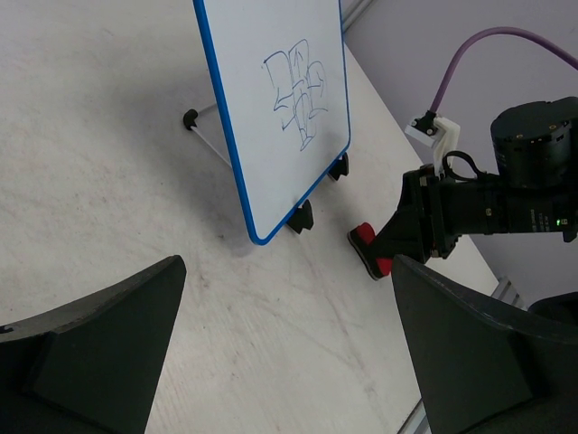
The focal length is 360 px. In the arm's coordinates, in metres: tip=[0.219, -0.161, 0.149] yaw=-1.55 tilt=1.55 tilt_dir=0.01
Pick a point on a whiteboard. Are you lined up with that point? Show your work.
Whiteboard: pixel (272, 108)
Where the gripper would land if it went straight down: (160, 353)
Offset right in the picture ≈ 0.022 m
Offset up in the picture ≈ 0.196 m
Picture right, in the arm's axes = (cos(yaw), sin(yaw)) = (cos(-1.55), sin(-1.55)) = (0.021, -1.000)
Picture up, in the arm's axes = (-sin(yaw), cos(yaw)) = (1.000, 0.021)
Move = offset right · picture right + offset up · picture up = 0.022 · (0.021, -1.000) + 0.196 · (1.000, 0.021) = (0.196, -0.018) m
New position = tip + move = (0.219, -0.161) + (0.196, -0.018) = (0.415, -0.179) m
Length of the move = √(0.196² + (-0.018)²) = 0.197 m
Lined up (within 0.02 m)? 0.197 ≥ 0.02, so no
